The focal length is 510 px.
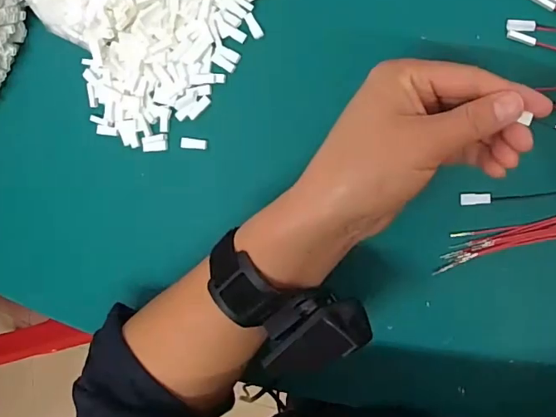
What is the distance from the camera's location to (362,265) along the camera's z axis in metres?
0.345

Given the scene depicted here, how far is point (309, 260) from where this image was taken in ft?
0.888

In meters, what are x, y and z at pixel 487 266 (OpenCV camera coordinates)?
(0.136, 0.041, 0.317)

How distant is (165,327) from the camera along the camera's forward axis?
12.05 inches

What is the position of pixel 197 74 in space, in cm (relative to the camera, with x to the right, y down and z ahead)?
(-6.0, -9.4, 35.6)

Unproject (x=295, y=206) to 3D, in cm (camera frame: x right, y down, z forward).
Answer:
(0.9, -0.1, 25.8)

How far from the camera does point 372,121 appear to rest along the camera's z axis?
239 millimetres

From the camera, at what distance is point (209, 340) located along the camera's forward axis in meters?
0.297

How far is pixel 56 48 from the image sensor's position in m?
0.398

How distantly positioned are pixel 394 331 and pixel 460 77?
0.182 meters

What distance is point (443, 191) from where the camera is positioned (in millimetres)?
322

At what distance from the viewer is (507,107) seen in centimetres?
23.0

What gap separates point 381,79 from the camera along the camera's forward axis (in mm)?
247
